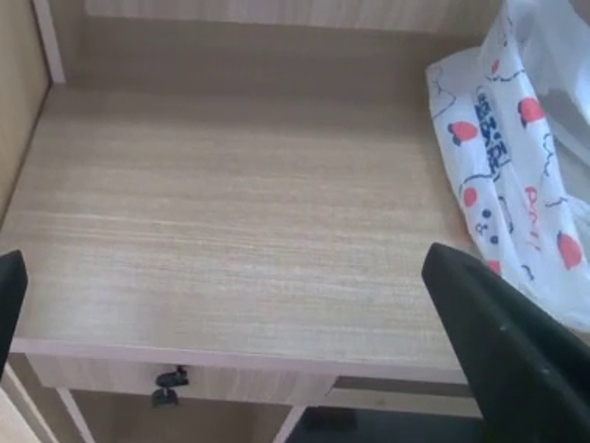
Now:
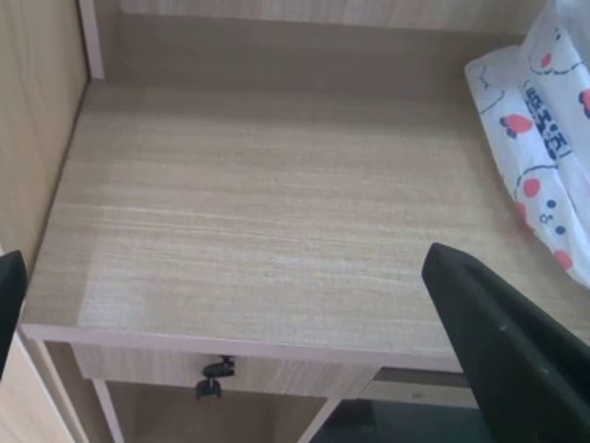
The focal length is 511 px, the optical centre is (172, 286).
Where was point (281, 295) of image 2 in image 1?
[233, 303]
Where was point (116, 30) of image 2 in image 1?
[79, 34]
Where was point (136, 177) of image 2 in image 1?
[92, 183]
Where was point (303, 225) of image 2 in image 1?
[259, 231]
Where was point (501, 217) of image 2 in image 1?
[461, 221]
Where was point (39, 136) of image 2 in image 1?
out of view
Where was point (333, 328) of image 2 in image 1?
[284, 336]
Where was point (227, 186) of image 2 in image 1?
[184, 192]
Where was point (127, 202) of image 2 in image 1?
[81, 209]
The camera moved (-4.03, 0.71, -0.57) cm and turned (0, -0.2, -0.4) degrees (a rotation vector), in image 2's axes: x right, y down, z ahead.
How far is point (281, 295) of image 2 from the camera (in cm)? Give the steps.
Same point in image 1: (233, 303)
Lens distortion: small
With the camera's turn undone = (233, 303) rotated by (0, 0.2, 0.4) degrees = (235, 303)
Disparity in x = 235 − 281 = -46 px
Pixels from centre = 235 − 172 = 63 px
Depth = (focal length × move right − pixels from centre × move ahead) / disparity = (511 × (-4.03) − 63 × (-0.57)) / (-46) = (-2059.33 − (-35.91)) / (-46) = -2023.42 / (-46) = 44.0 cm
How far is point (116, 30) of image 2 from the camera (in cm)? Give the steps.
Same point in image 1: (79, 34)
Lens distortion: small
With the camera's turn undone = (79, 34) rotated by (0, 0.2, 0.4) degrees = (83, 34)
Disparity in x = 83 − 116 = -33 px
Pixels from centre = 83 − 172 = -89 px
Depth = (focal length × move right − pixels from centre × move ahead) / disparity = (511 × (-4.03) − (-89) × (-0.57)) / (-33) = (-2059.33 − 50.73) / (-33) = -2110.06 / (-33) = 63.9 cm
